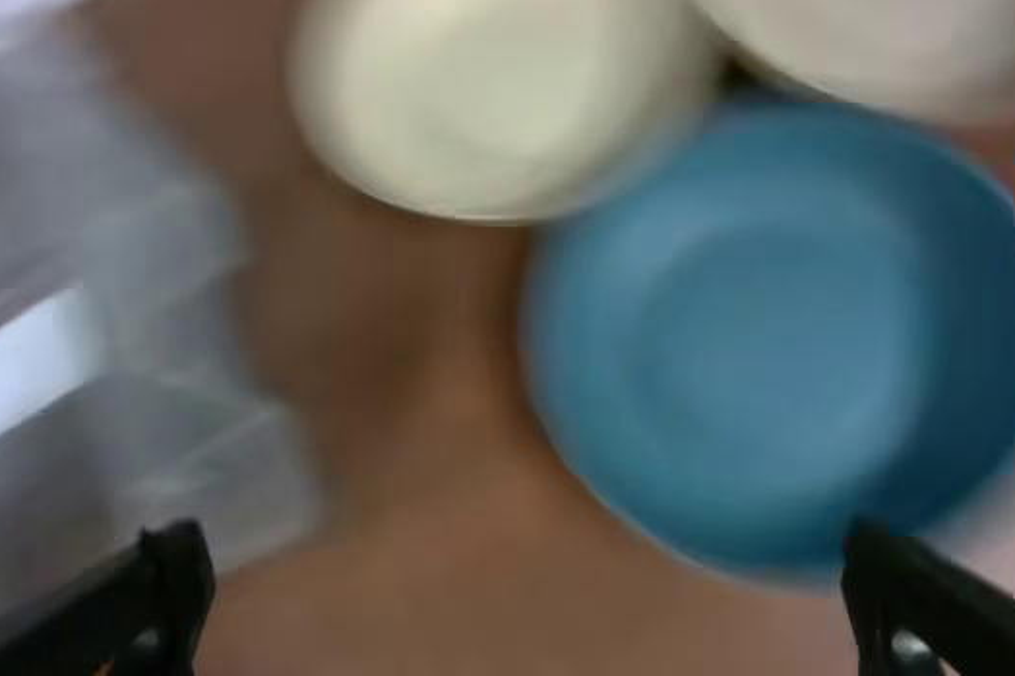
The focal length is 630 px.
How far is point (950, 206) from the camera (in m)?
0.272
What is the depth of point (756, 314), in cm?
30.0
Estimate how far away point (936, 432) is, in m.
0.267
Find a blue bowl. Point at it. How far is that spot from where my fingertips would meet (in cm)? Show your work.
Where the fingertips would meet: at (510, 555), depth ~ 9.5 cm
Blue bowl: at (795, 343), depth ~ 29.3 cm
Forward = object depth - fingertip depth = 29.3 - 9.5 = 19.8 cm
Right of the fingertips ~ 13.3 cm
Down from the fingertips ~ -2.6 cm
Straight-line distance = sqrt(forward**2 + right**2 + down**2) = sqrt(19.8**2 + 13.3**2 + (-2.6)**2) = 24.0 cm
